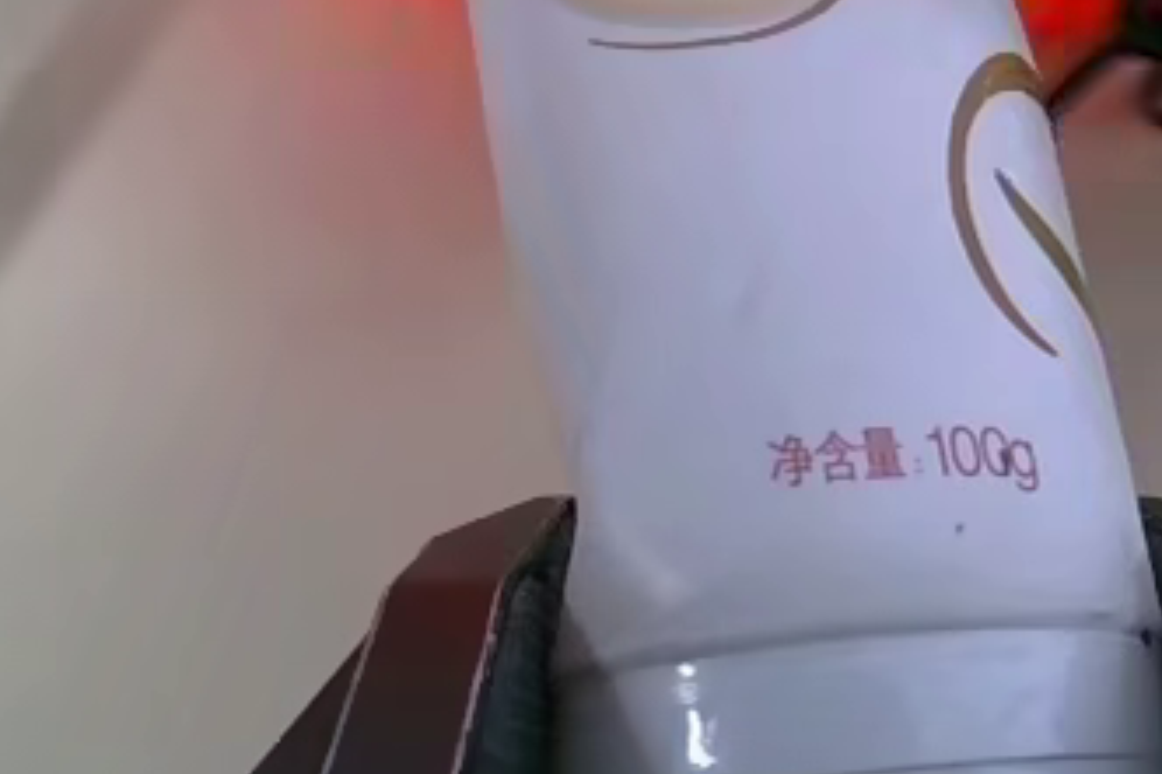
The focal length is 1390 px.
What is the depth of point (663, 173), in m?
0.10
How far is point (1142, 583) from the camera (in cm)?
8.7
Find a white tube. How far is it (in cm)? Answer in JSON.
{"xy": [862, 670], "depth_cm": 7.7}
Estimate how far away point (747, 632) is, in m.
0.08
